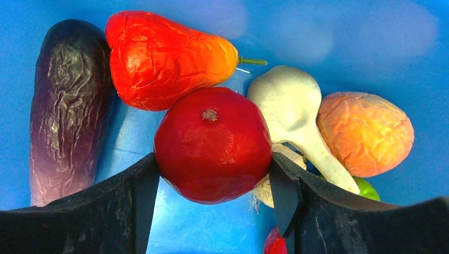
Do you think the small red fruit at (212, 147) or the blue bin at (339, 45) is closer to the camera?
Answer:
The small red fruit
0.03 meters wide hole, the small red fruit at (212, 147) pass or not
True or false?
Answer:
False
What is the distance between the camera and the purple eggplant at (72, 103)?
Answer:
12.6 centimeters
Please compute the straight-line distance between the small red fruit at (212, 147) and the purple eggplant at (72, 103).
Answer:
8.3 centimeters
